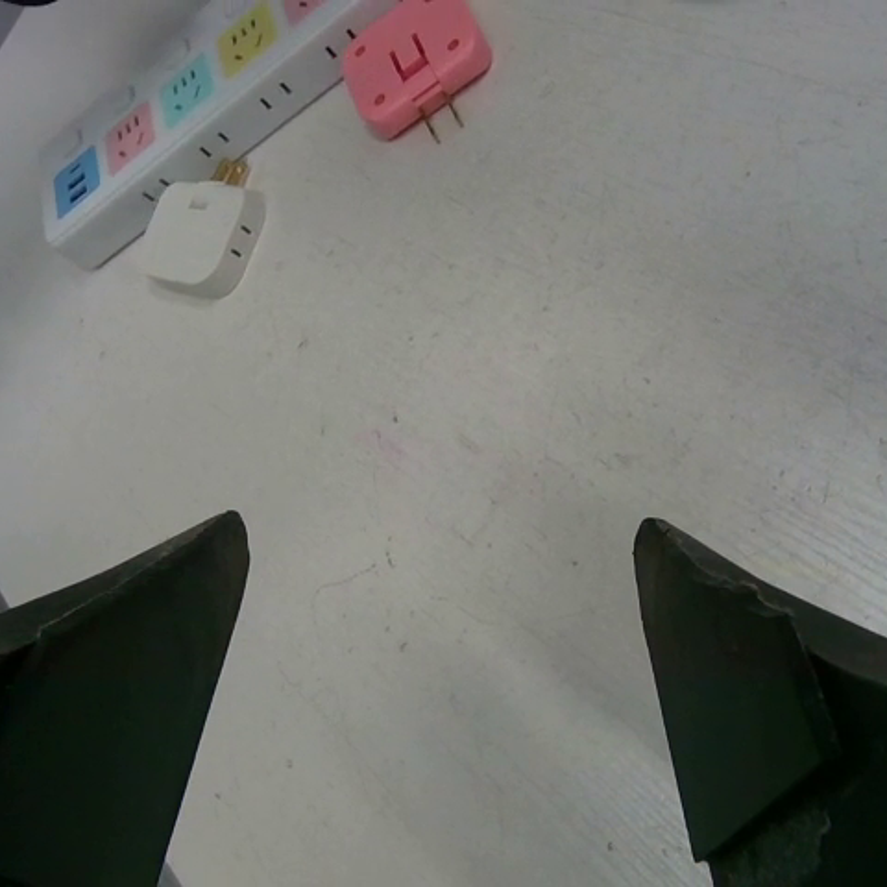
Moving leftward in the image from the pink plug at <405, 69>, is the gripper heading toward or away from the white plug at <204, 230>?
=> toward
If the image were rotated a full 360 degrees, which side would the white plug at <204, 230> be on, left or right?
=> left
